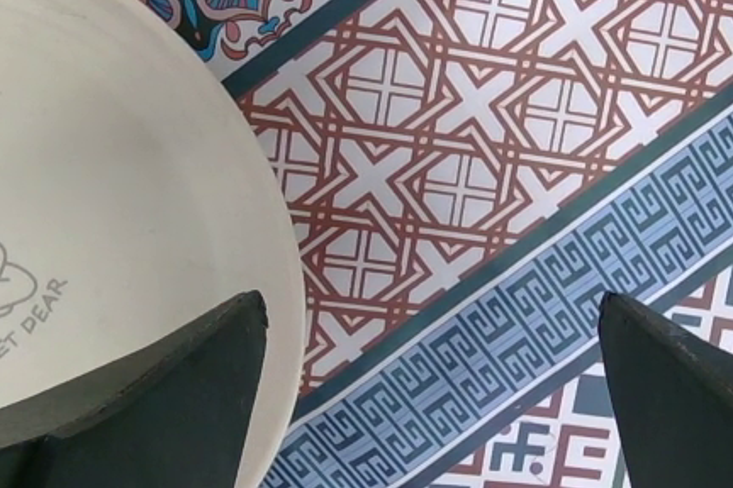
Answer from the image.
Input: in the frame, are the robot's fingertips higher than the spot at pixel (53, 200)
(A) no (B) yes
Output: A
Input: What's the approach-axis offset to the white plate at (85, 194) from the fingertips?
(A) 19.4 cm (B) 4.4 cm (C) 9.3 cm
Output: B
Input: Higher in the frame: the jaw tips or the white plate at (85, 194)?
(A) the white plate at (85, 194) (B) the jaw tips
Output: A
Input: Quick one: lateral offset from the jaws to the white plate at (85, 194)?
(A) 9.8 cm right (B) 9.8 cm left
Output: B
